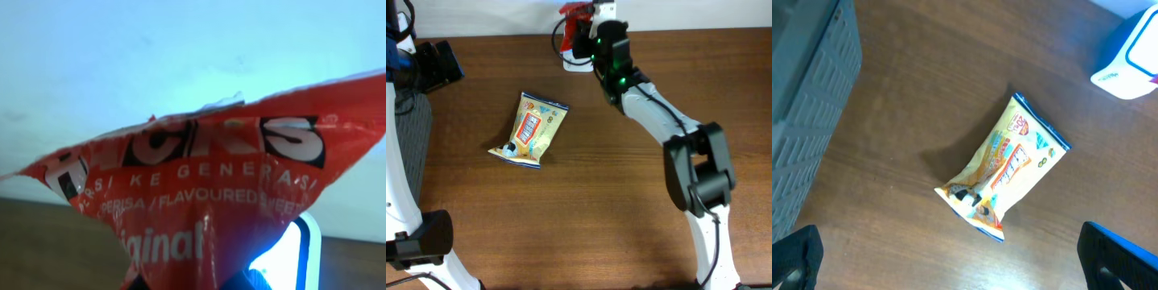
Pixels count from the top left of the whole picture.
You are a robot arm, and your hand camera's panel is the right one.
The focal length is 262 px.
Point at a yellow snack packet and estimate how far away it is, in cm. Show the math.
Pixel: (1003, 164)
Opposite edges: (965, 219), (1045, 122)
Size in pixels = √((1045 - 965)² + (219 - 122)²) = 126 px
True size ≈ 20.5 cm
Depth = focal length × true size / size in pixels = 262 × 20.5 / 126 = 42.6 cm
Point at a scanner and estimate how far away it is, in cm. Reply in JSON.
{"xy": [1140, 52], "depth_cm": 40.6}
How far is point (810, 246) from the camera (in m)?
0.090
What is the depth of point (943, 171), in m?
0.433
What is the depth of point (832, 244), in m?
0.407
